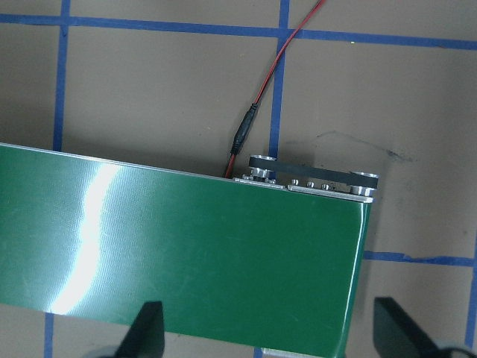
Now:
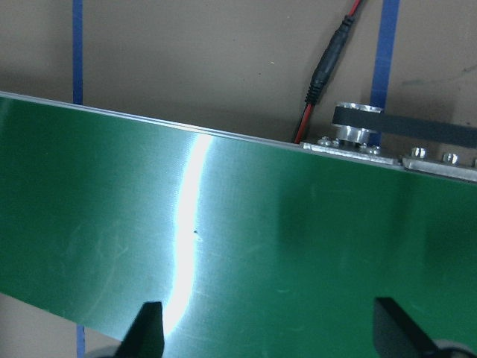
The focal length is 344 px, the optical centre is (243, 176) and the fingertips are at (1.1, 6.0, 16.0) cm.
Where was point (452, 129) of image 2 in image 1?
[314, 169]
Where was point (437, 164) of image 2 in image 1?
[304, 187]
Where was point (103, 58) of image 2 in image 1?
[80, 119]
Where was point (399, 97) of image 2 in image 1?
[284, 151]
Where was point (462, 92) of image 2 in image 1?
[317, 148]
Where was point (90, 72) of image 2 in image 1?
[68, 129]
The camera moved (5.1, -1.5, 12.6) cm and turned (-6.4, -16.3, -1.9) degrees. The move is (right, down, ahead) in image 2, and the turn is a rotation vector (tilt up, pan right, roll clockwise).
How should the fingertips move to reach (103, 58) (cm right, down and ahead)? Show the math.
Same point in image 1: (80, 119)
Lens distortion: small
Corrected for the turn = (80, 119) rotated by (6.4, 16.3, 1.9) degrees = (188, 82)
Shift in x = 188 − 103 = 85 px
Pixels from centre = 188 − 243 = -55 px
Depth = (focal length × move right − pixels from centre × move ahead) / shift = (344 × 5.1 − (-55) × 12.6) / 85 = (1754.4 − (-693)) / 85 = 2447.4 / 85 = 28.8 cm
Right of the camera = (x − centre x) × depth / focal length = (103 − 243) × 28.8 / 344 = -11.7 cm
Down from the camera = (y − centre y) × depth / focal length = (58 − 176) × 28.8 / 344 = -9.9 cm
From the fingertips = (right, down, depth) − fingertips = (-11.7, -9.9, 28.8) − (1.1, 6.0, 16.0) = (-12.8, -15.9, 12.8) cm
Between the fingers? no
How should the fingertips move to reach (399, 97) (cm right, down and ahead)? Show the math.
Same point in image 1: (284, 151)
Lens distortion: small
Corrected for the turn = (284, 151) rotated by (6.4, 16.3, 1.9) degrees = (393, 111)
Shift in y = 111 − 97 = 14 px
Pixels from centre = 111 − 176 = -65 px
Depth = (focal length × move down − pixels from centre × move ahead) / shift = (344 × (-1.5) − (-65) × 12.6) / 14 = (-516 − (-819)) / 14 = 303 / 14 = 21.6 cm
Right of the camera = (x − centre x) × depth / focal length = (399 − 243) × 21.6 / 344 = 9.8 cm
Down from the camera = (y − centre y) × depth / focal length = (97 − 176) × 21.6 / 344 = -5.0 cm
From the fingertips = (right, down, depth) − fingertips = (9.8, -5.0, 21.6) − (1.1, 6.0, 16.0) = (8.7, -11.0, 5.6) cm
Between the fingers? no
